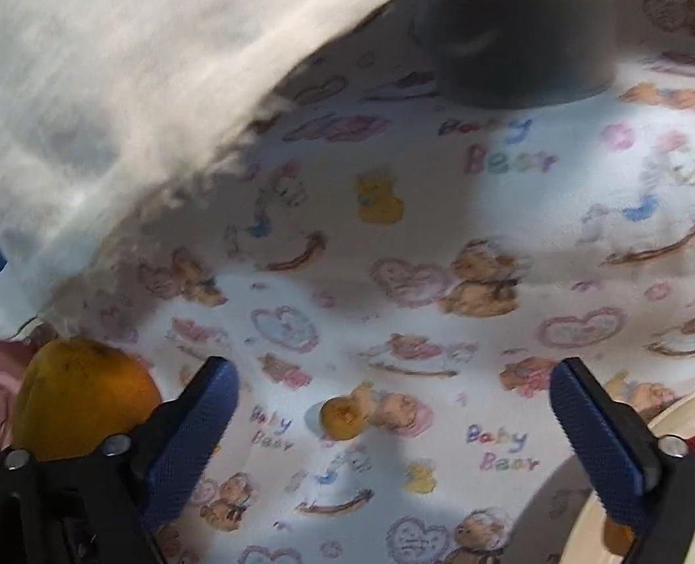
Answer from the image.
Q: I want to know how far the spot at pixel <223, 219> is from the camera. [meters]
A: Around 0.155 m.
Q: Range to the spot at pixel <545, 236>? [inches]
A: The camera is 4.5 in from the spot at pixel <545, 236>.
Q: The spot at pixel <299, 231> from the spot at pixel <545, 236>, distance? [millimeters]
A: Looks like 84 mm.
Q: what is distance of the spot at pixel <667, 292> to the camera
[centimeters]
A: The camera is 11.3 cm from the spot at pixel <667, 292>.
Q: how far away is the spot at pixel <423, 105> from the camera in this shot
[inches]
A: 5.5 in, roughly.
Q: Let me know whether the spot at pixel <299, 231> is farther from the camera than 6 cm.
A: Yes.
